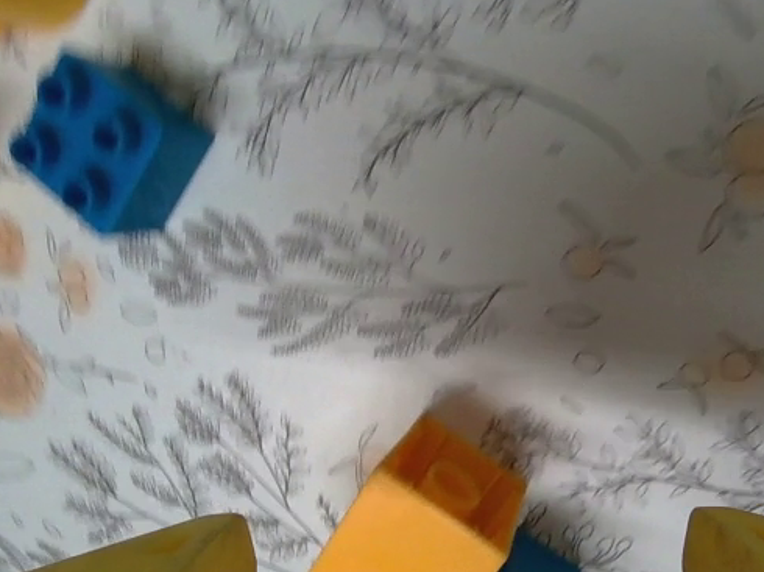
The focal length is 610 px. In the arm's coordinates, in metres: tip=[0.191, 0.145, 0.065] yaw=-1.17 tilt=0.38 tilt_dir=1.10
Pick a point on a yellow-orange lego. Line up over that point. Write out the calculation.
Yellow-orange lego: at (418, 543)
Where the gripper would land: (523, 421)
Gap right in the picture ≈ -0.016 m
Gap up in the picture ≈ -0.016 m
Picture right, in the arm's axes = (cos(yaw), sin(yaw)) = (cos(-1.17), sin(-1.17)) = (0.390, -0.921)
Picture up, in the arm's axes = (-sin(yaw), cos(yaw)) = (0.921, 0.390)
Move = gap right × picture right + gap up × picture up = -0.016 × (0.390, -0.921) + (-0.016) × (0.921, 0.390) = (-0.021, 0.008) m
New position = tip + move = (0.191, 0.145) + (-0.021, 0.008) = (0.170, 0.153) m
Length of the move = √((-0.021)² + 0.008²) = 0.022 m
Already lined up (within 0.02 m)? 0.022 ≥ 0.02, so no
